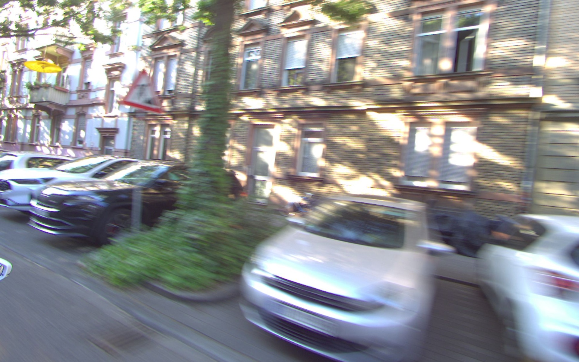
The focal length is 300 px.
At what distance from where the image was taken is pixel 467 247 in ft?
25.9

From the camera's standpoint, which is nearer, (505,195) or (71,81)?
(505,195)

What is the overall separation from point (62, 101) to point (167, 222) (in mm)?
21849

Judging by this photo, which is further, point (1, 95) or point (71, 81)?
point (1, 95)

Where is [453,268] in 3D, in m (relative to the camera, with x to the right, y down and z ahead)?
(3.52, 1.65, 6.45)

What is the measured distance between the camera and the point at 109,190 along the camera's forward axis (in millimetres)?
4977

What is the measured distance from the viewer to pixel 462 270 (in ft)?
20.9

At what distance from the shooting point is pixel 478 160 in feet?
29.0

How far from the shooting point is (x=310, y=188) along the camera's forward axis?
38.0ft

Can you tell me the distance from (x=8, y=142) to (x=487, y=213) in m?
34.2

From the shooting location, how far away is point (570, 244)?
2.74 meters

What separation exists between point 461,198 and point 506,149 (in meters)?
1.76

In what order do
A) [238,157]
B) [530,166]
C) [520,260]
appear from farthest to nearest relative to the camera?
[238,157] > [530,166] > [520,260]

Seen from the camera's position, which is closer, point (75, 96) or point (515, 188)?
point (515, 188)

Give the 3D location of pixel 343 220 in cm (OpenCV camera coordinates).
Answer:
(82, 47, 468)

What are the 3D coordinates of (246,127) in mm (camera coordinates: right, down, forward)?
(-1993, -2649, 13260)

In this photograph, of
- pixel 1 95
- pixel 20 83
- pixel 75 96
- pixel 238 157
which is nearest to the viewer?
pixel 238 157

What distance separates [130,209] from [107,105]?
16.5 metres

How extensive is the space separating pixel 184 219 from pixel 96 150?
693 inches

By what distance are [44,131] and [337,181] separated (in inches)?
931

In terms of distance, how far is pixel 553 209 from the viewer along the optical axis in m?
7.97

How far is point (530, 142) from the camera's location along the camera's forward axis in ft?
27.5

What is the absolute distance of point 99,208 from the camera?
4.81 metres
